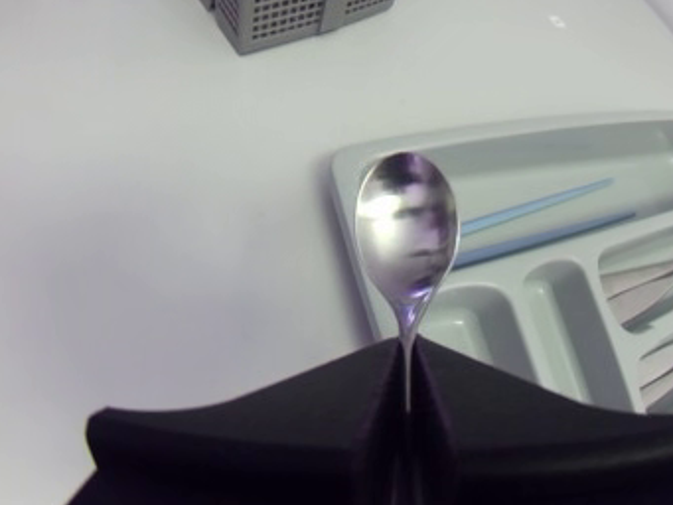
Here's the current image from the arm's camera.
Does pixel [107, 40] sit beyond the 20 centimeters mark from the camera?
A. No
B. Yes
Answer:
B
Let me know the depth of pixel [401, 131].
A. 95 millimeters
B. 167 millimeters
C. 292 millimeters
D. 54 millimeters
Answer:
C
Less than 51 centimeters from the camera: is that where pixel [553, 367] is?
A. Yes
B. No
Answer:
A
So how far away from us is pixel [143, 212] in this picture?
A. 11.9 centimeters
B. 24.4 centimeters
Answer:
B
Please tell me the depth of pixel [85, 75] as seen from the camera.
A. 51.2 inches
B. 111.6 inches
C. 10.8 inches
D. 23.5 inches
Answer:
C
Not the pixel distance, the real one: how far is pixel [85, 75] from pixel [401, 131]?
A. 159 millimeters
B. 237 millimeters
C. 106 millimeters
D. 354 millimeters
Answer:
B
